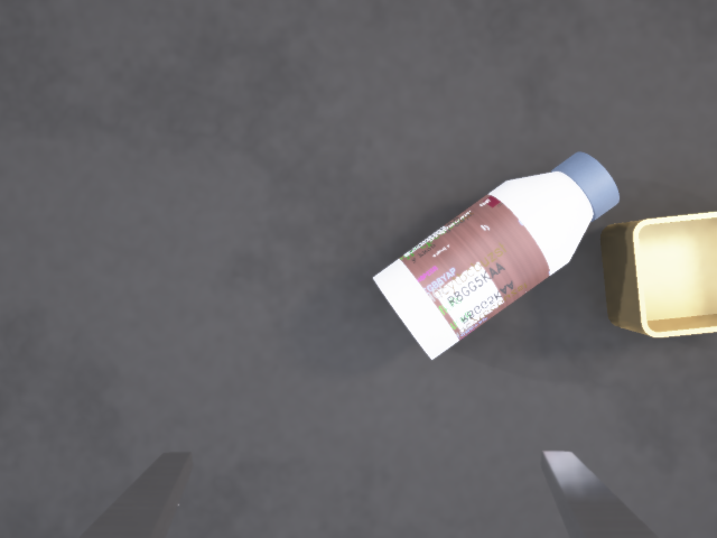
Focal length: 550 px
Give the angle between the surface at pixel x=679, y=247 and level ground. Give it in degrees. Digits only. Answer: 0
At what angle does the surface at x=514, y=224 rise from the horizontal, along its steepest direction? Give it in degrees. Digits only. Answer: 17
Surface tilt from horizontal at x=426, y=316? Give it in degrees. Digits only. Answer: 7
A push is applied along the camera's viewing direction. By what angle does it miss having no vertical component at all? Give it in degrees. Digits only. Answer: 88
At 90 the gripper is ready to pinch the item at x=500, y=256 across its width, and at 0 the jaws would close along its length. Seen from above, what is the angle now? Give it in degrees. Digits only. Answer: 36
